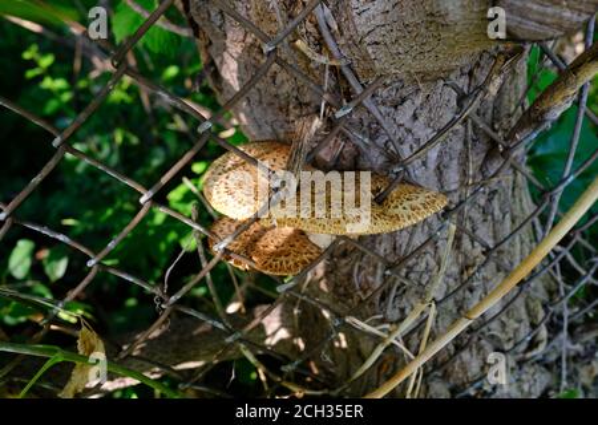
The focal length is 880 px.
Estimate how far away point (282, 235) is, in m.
0.549
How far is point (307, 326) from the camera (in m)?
0.704
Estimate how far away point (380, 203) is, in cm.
50.9
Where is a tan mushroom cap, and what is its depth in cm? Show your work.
Location: (379, 214)
Opposite edges: (265, 222), (447, 199)
Apparent span = √((447 − 265)² + (222 − 199)²) = 183 px
True span ≈ 10.4 cm
Depth = focal length × true span ÷ apparent span = 880 × 10.4 ÷ 183 = 50.0 cm
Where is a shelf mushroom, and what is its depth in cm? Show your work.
Location: (320, 202)
Opposite edges: (203, 181), (440, 210)
Apparent span = √((440 − 203)² + (210 − 181)²) = 239 px
True span ≈ 13.7 cm
Depth = focal length × true span ÷ apparent span = 880 × 13.7 ÷ 239 = 50.4 cm
